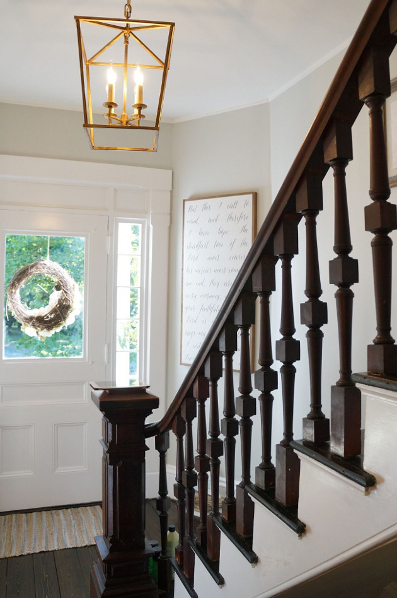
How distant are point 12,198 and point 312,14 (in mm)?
2256

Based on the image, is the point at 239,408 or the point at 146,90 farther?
the point at 146,90

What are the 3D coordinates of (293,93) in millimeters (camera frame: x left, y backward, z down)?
(-597, -3196, -1287)

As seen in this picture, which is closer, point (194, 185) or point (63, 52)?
point (63, 52)

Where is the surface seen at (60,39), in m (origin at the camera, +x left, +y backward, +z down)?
(0.75, -2.76, -1.41)

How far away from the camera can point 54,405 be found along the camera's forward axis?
11.9ft

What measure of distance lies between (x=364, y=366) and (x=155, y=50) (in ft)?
6.75

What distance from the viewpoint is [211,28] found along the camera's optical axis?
2.63 metres

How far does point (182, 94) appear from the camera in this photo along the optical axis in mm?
3450

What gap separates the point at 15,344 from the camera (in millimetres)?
3590

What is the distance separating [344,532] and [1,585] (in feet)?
7.54

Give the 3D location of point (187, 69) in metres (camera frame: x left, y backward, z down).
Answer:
(0.07, -3.08, -1.38)

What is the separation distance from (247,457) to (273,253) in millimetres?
613

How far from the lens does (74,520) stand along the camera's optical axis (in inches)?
133

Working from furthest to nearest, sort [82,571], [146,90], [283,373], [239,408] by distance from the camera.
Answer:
[146,90]
[82,571]
[239,408]
[283,373]

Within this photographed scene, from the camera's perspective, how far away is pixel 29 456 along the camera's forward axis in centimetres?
356

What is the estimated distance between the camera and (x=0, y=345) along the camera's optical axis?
140 inches

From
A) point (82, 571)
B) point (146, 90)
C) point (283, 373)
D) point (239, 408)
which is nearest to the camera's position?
point (283, 373)

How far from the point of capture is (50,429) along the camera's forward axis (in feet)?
11.9

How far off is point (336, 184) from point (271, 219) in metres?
0.23

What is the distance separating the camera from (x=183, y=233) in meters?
3.81

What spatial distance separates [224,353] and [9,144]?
274cm

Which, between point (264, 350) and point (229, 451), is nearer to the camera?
point (264, 350)
